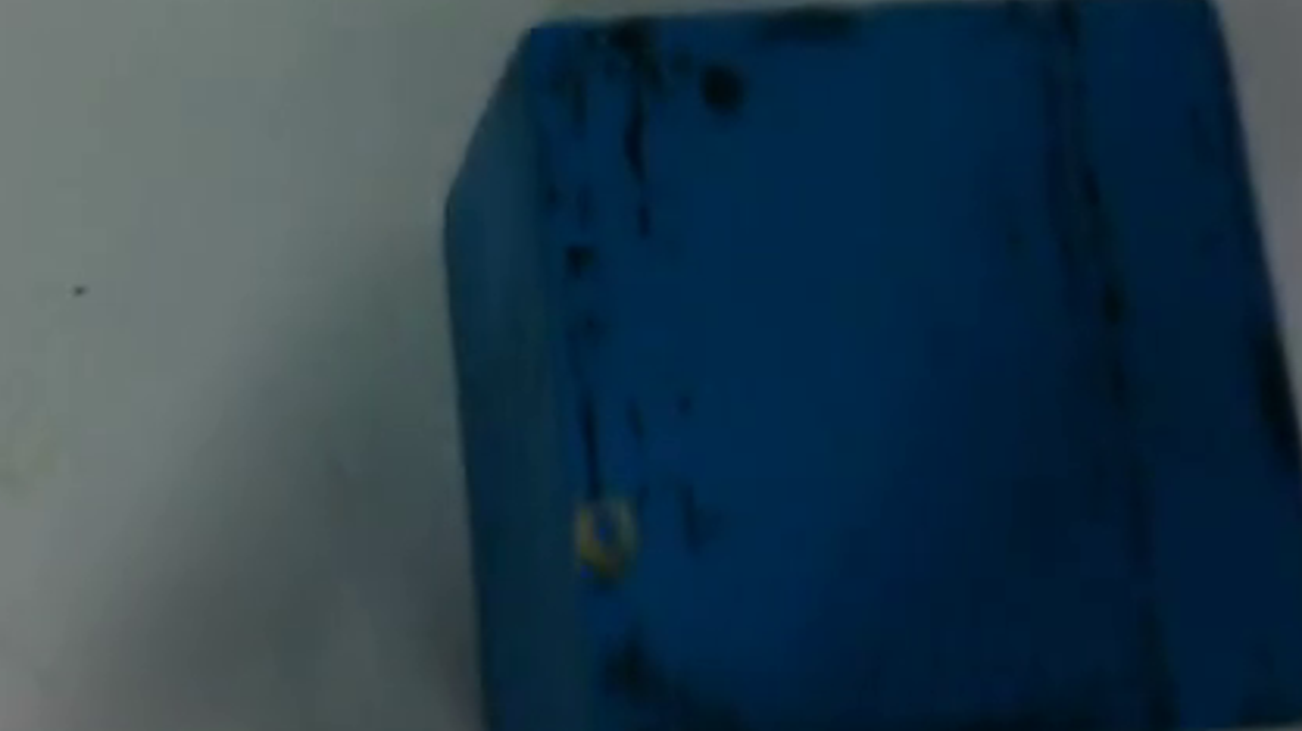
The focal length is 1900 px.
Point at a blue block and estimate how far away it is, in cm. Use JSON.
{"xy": [882, 376], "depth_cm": 11.5}
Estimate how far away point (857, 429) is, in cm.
11.4
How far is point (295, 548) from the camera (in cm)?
16.4
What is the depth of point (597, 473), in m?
0.11
